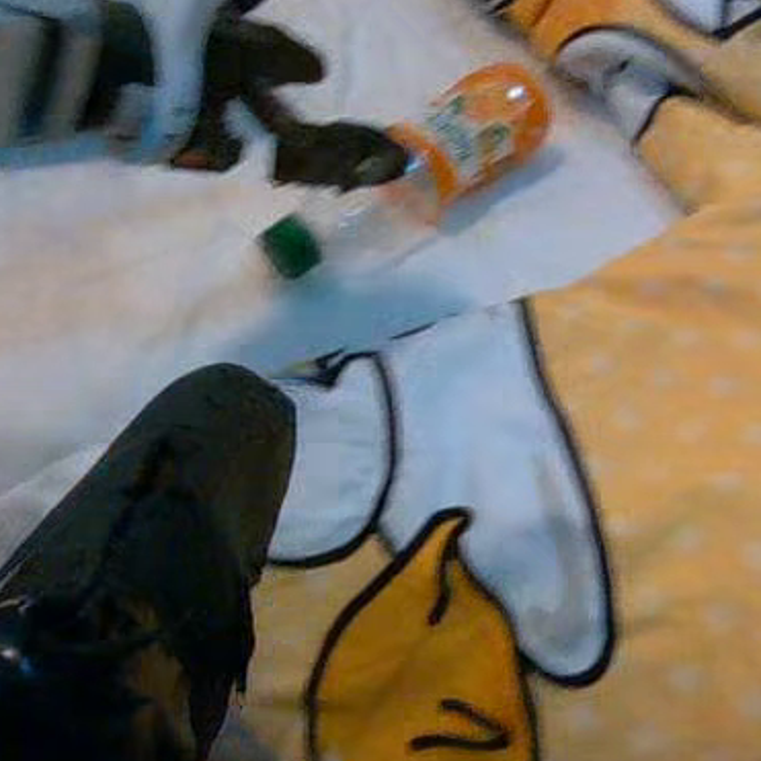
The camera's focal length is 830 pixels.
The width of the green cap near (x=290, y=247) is 2.5 cm.
